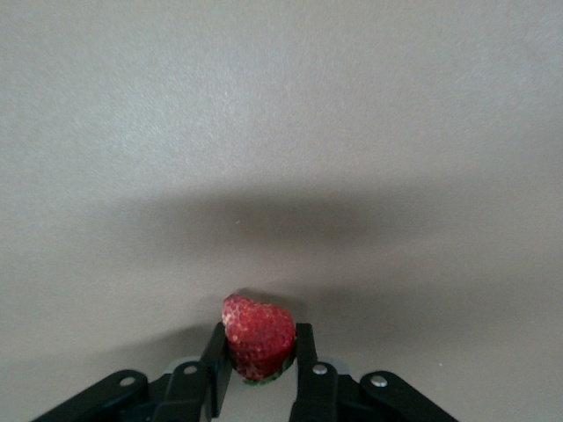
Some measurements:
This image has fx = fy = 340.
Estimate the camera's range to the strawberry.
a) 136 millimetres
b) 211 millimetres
a

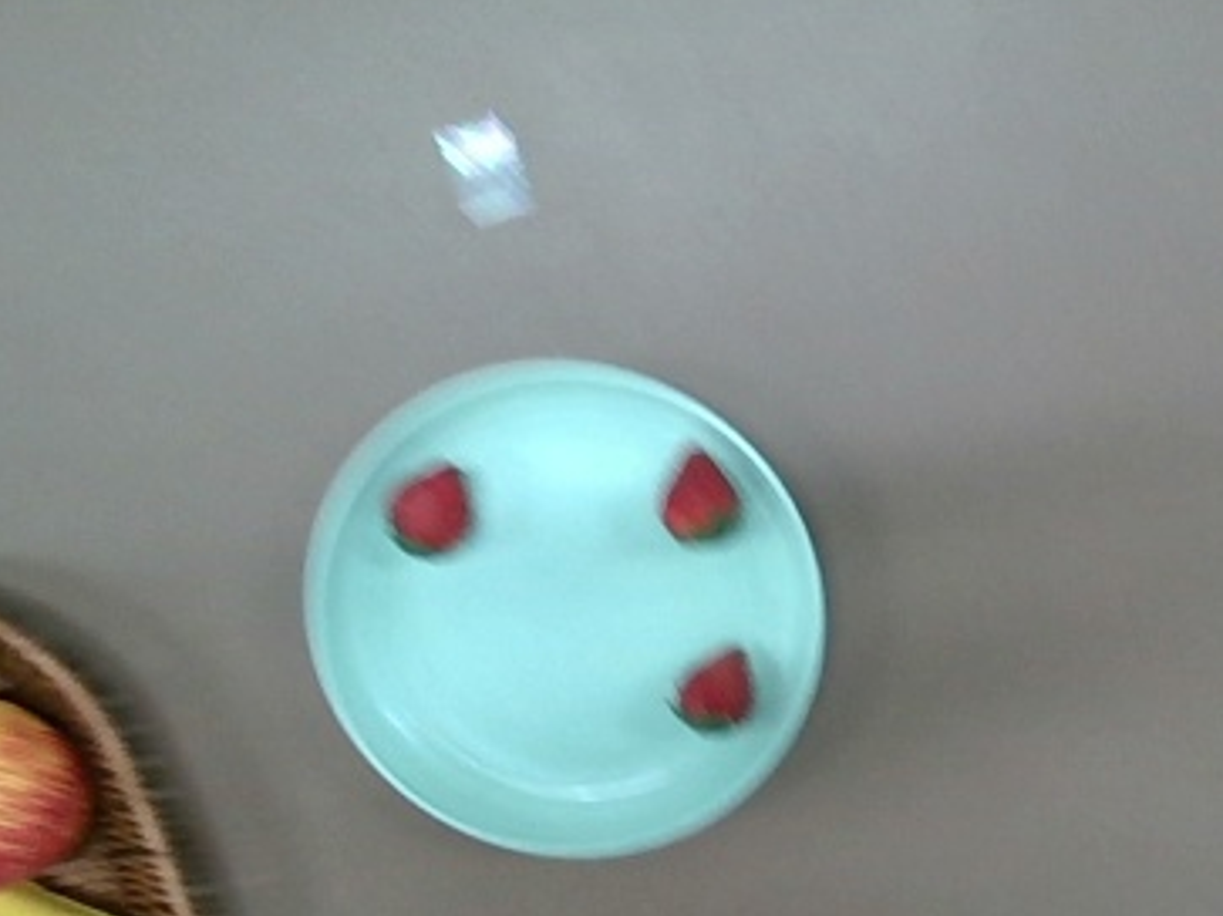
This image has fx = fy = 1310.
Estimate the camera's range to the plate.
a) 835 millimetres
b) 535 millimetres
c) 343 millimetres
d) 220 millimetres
b

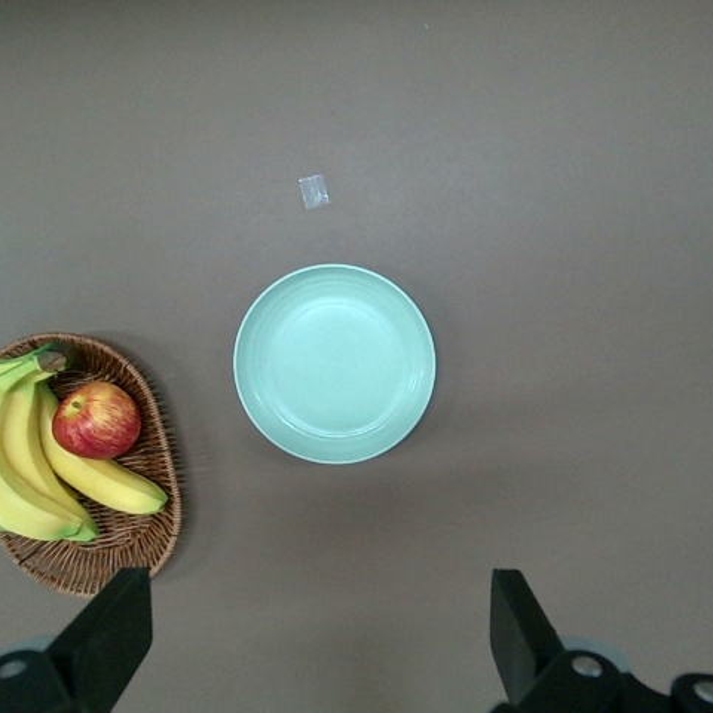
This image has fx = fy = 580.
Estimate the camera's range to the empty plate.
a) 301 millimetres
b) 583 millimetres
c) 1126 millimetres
b

